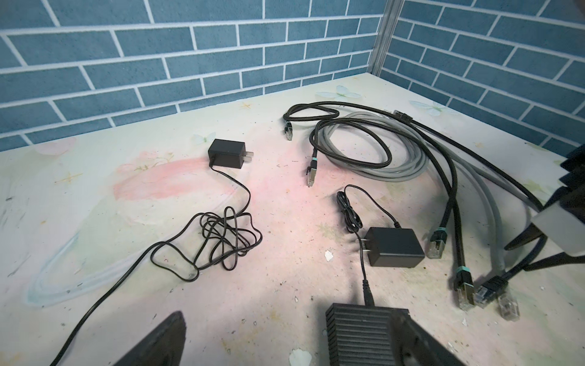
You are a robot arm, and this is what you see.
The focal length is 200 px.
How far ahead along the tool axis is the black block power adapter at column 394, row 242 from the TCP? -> ~11.5 centimeters.
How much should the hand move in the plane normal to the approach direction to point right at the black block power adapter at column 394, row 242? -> 12.0 centimeters right, 5.0 centimeters down.
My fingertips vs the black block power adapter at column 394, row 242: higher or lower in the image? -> Lower.
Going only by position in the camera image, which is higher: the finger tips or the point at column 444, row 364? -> The finger tips.
